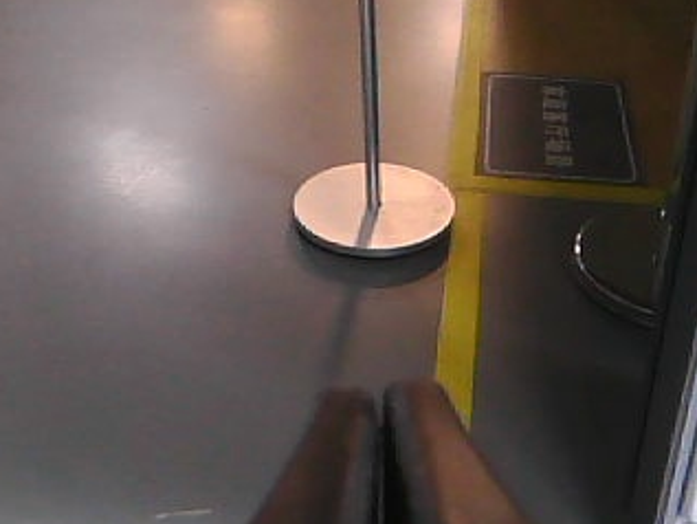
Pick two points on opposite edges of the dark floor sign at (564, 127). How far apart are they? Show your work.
Actual size: about 27.9 cm
Edge pixels: (485, 123), (629, 132)
Size in the image = sqrt((629 - 485)^2 + (132 - 123)^2) = 144 px
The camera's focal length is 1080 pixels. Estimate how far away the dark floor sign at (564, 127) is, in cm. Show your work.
Distance = focal length * actual size / size in the image = 1080 * 27.9 / 144 = 209.2 cm
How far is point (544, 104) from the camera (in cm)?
219.9
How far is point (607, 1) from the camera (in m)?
2.68
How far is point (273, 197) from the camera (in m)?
1.89
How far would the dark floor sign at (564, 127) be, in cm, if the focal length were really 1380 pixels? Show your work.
Distance = focal length * actual size / size in the image = 1380 * 27.9 / 144 = 267.4 cm
